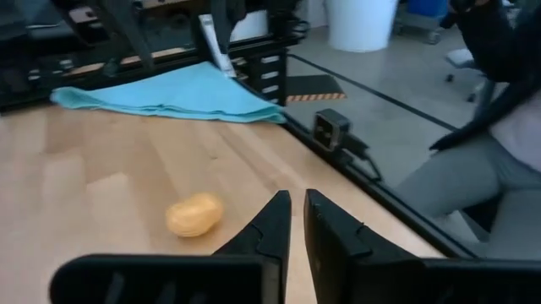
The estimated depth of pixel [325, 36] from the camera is three hundred seventy-one centimetres.
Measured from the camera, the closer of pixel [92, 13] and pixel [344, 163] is pixel [92, 13].
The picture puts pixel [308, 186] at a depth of thirty-four centimetres.
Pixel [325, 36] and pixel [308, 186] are three hundred eighty-one centimetres apart.
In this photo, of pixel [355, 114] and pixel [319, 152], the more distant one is pixel [355, 114].
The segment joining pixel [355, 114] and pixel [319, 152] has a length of one hundred eighty-two centimetres.
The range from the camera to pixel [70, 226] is thirty centimetres.
